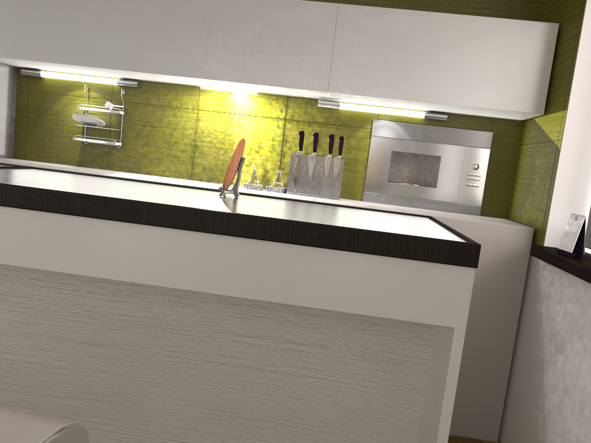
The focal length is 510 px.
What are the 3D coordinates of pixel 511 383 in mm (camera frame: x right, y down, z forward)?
(1063, 799, 2518)

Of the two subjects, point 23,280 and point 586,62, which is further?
point 586,62

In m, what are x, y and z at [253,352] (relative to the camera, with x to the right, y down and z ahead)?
(-0.12, 0.36, 1.42)

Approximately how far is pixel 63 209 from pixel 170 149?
187 centimetres

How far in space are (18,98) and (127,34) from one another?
94cm

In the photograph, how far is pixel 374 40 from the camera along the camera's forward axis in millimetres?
2531

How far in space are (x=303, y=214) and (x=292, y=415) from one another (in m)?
0.56

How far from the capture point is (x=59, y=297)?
1.46 metres

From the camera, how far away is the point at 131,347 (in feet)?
4.78

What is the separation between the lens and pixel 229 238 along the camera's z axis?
1186 millimetres

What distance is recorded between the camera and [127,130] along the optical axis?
304 centimetres

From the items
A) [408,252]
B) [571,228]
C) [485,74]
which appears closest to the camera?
[408,252]

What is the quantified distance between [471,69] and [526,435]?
1.71 m

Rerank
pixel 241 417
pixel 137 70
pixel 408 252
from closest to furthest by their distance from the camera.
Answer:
pixel 408 252, pixel 241 417, pixel 137 70

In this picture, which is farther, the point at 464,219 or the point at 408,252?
the point at 464,219

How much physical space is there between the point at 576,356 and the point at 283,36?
1.93 metres

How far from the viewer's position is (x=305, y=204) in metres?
1.71

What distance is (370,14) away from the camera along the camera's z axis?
252cm

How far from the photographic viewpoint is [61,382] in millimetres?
1490

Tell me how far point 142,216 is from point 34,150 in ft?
7.59

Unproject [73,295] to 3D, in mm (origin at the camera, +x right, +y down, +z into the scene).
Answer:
(-634, 210, 1458)

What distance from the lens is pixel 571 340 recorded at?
6.46 feet
